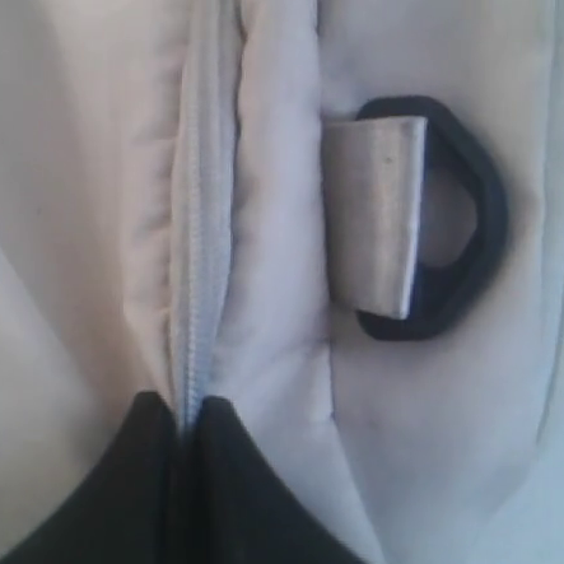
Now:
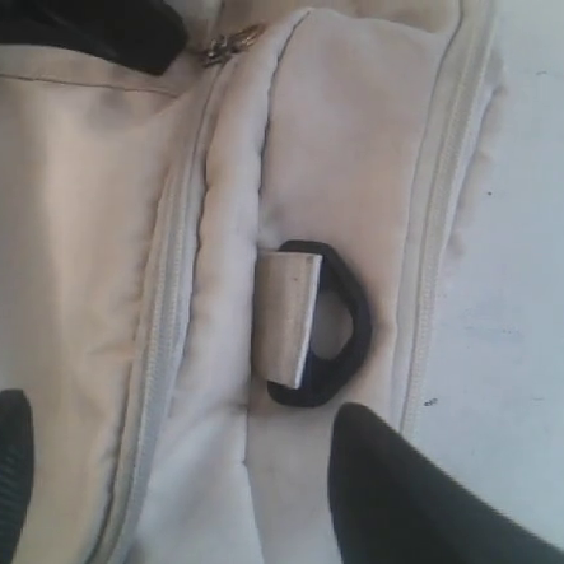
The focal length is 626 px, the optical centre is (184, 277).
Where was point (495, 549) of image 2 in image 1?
on the gripper
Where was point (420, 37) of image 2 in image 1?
out of view
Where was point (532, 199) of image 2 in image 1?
out of view
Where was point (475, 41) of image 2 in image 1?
out of view
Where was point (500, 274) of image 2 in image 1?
out of view
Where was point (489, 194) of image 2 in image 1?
out of view
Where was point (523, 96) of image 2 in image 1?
out of view
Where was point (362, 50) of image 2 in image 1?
out of view
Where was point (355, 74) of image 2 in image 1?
out of view
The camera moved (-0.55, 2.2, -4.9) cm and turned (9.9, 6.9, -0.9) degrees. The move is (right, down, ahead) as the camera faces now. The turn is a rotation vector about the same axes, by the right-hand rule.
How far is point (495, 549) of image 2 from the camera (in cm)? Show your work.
Same point in image 1: it moves with the camera, so can't triangulate
Depth ≈ 7.3 cm
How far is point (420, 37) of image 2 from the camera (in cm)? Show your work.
Same point in image 1: out of view, so can't triangulate
Depth ≈ 17.3 cm
